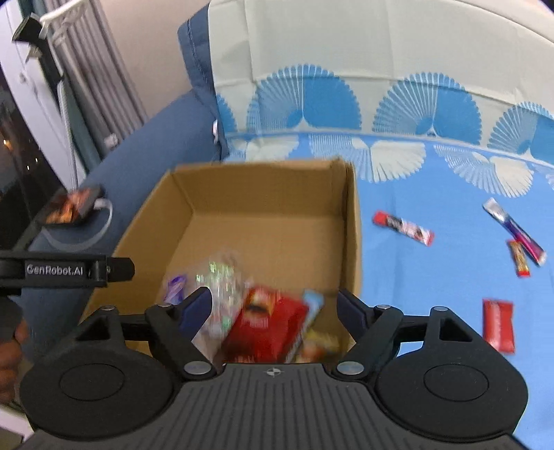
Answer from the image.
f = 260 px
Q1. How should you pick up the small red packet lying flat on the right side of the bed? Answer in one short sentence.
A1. Pinch it gently by its edges so that the packaging doesn't tear.

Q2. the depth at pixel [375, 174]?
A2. 45.8 cm

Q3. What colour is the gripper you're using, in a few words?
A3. Black or dark grey

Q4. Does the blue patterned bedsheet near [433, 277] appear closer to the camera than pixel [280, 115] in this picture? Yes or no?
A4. yes

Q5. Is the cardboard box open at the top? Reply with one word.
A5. Yes

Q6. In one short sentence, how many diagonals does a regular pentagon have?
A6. A regular pentagon has five diagonals.

